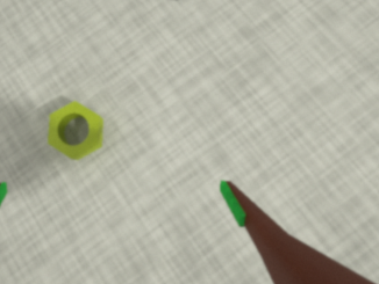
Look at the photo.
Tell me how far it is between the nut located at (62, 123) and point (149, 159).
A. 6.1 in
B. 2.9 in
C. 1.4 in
B
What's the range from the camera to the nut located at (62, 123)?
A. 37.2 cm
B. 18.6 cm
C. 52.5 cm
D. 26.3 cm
D
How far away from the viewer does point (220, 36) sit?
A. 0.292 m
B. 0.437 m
A
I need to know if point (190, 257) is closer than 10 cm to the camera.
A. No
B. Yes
A
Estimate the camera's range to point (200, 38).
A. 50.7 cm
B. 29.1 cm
B
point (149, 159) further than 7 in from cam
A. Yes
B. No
A
